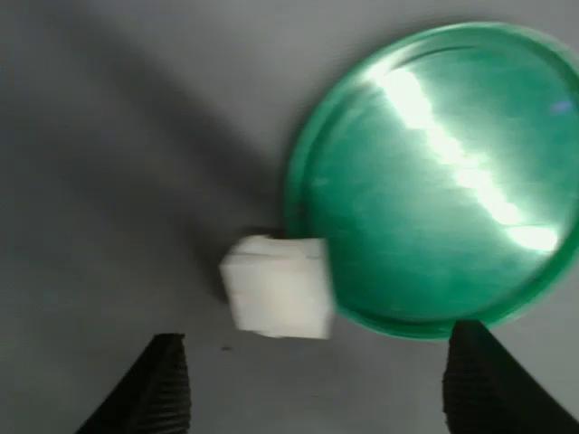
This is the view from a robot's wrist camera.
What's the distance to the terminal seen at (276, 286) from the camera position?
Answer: 14.3cm
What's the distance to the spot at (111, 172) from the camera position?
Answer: 14.1cm
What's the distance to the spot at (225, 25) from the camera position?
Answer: 13.1cm
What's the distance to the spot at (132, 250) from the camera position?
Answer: 15.0cm
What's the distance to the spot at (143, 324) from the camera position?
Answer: 15.9cm
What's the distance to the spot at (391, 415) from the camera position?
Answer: 18.1cm
